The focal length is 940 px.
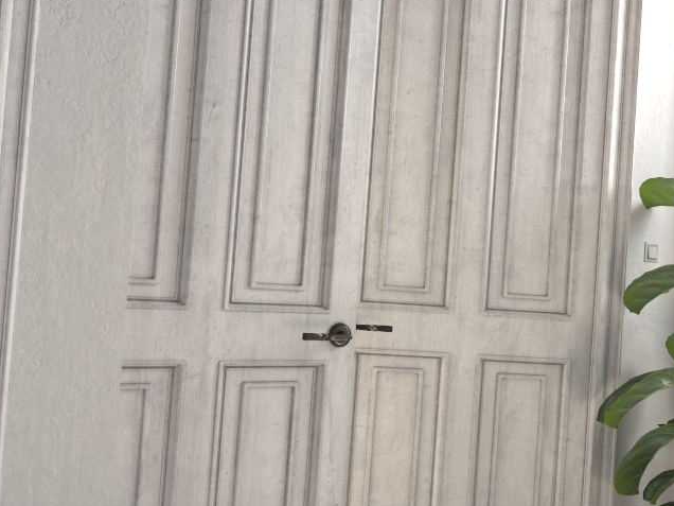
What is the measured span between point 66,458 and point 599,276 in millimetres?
2088

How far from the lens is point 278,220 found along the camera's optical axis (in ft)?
9.91

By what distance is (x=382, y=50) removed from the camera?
3590 mm

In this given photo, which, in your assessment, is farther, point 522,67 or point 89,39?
point 522,67

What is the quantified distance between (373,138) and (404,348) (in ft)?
2.66

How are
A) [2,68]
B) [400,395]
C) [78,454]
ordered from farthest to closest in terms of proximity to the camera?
[400,395], [78,454], [2,68]

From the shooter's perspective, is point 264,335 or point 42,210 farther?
point 264,335

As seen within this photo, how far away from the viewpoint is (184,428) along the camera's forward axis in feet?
9.43

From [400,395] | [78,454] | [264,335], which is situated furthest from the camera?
[400,395]

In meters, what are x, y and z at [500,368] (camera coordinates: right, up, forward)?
(0.64, -0.45, 3.65)

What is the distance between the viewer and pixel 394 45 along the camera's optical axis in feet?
11.8

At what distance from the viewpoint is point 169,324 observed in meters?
2.84

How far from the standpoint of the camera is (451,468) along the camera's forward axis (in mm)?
3615

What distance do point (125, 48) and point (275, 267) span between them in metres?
0.82

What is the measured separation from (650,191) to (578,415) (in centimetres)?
93

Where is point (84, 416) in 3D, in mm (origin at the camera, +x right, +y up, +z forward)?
(-712, -460, 2706)

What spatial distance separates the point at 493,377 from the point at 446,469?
1.29ft

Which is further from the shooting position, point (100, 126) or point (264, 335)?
point (264, 335)

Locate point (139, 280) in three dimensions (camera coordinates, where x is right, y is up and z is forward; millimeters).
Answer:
(-580, -80, 2796)

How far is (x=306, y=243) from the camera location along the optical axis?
3.06m

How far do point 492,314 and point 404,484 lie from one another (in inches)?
28.7

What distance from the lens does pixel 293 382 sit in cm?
306

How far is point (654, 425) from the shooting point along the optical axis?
384cm
